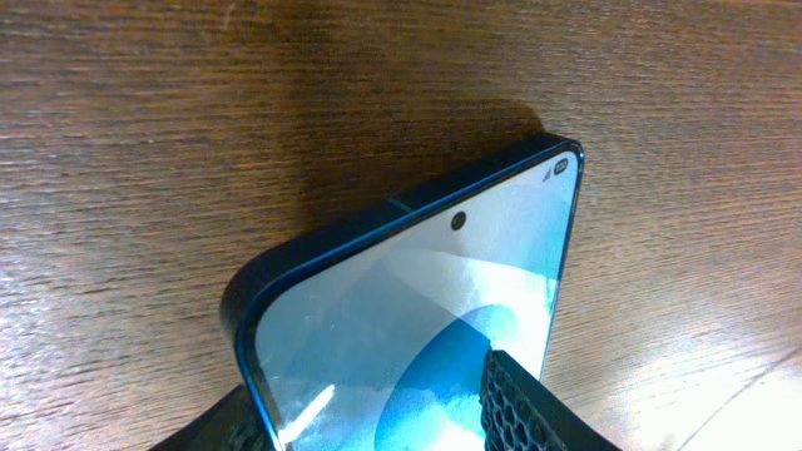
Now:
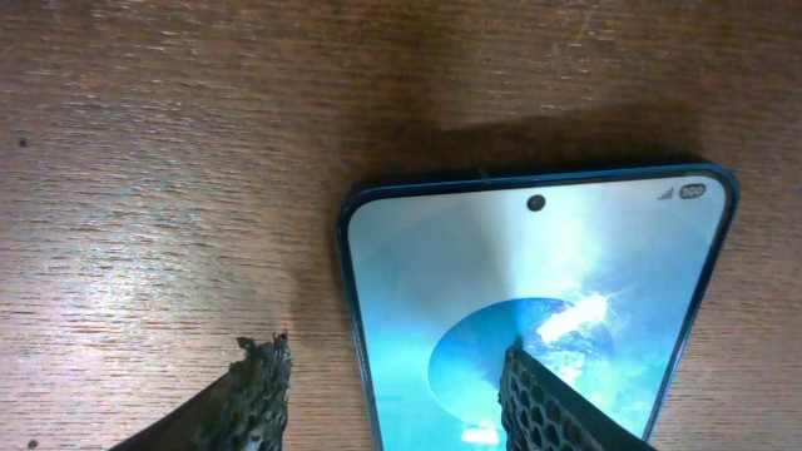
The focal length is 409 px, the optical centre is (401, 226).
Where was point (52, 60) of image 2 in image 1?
out of view
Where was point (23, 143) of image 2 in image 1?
out of view
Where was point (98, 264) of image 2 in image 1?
out of view
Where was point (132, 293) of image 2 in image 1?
out of view
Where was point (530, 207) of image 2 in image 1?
moved
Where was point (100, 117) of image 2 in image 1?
out of view
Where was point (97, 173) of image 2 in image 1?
out of view
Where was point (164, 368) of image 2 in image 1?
out of view
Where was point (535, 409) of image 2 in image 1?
on the gripper
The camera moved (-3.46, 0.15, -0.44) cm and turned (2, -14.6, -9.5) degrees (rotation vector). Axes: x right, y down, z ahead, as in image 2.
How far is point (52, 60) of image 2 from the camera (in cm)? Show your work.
Same point in image 1: out of view, so can't triangulate
Depth ~ 6.9 cm
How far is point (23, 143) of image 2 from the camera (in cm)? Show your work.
Same point in image 1: out of view, so can't triangulate
Depth ~ 7.6 cm
